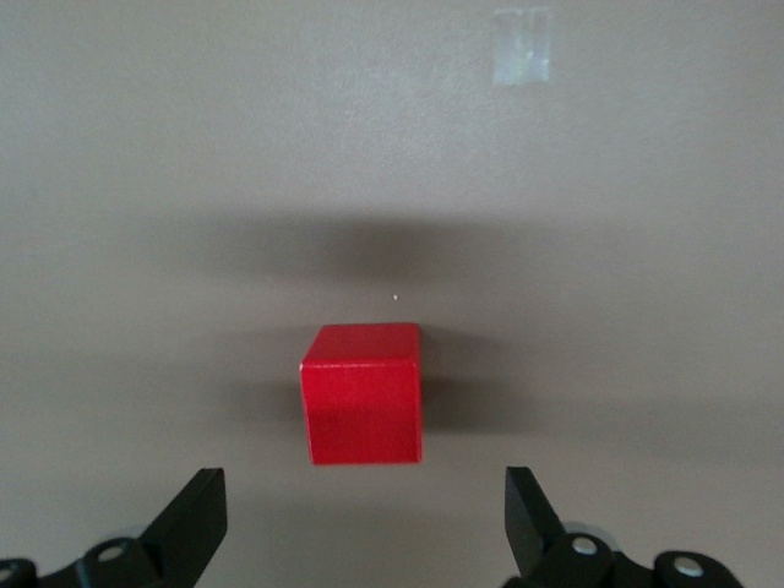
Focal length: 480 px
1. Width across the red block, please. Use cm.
Maybe 5cm.
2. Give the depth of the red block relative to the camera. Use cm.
Estimated at 20cm.
